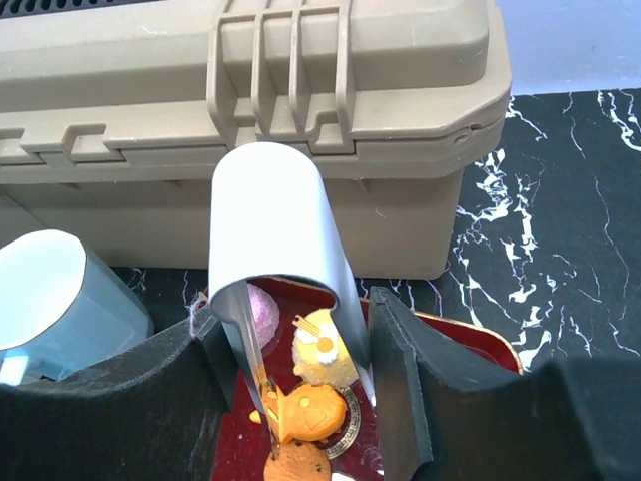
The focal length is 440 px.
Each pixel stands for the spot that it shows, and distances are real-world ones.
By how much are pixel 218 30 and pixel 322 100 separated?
0.05 m

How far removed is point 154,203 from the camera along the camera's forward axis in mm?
289

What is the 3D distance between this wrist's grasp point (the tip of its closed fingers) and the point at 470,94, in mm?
106

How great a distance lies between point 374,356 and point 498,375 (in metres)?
0.06

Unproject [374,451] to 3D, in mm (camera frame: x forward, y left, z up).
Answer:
(276, -35, -135)

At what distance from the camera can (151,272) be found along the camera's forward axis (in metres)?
0.40

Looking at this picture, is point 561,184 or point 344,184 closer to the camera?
point 344,184

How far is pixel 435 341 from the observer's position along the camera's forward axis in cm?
9.4

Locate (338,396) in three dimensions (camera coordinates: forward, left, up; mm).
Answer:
(285, -12, -103)

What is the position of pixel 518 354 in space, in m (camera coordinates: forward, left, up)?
(0.296, -0.137, -0.079)

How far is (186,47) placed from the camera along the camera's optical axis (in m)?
0.19

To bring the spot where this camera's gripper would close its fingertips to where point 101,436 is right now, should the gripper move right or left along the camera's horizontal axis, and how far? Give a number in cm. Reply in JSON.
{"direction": "left", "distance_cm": 2.2}

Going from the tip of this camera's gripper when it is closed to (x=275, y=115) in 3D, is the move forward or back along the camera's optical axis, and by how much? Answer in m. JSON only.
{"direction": "forward", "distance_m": 0.041}

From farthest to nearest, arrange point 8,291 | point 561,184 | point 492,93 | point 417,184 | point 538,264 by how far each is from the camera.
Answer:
point 561,184 → point 538,264 → point 8,291 → point 417,184 → point 492,93

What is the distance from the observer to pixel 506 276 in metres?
0.33

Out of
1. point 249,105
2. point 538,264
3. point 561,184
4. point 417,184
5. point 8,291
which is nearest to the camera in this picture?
point 249,105

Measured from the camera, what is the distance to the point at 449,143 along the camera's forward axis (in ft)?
0.59

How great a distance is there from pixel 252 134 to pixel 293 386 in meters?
0.19

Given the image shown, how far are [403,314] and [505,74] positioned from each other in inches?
4.87

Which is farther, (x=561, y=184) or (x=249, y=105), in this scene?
(x=561, y=184)

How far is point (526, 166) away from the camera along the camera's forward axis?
38.6 cm

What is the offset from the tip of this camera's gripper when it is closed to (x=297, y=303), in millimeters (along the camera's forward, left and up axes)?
(193, 12, -30)

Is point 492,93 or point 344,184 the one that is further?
point 344,184

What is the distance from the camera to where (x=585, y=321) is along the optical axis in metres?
0.30

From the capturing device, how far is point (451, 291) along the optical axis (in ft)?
1.09

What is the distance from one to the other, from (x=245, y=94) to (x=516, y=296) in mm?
243

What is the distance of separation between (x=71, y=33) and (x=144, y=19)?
38mm
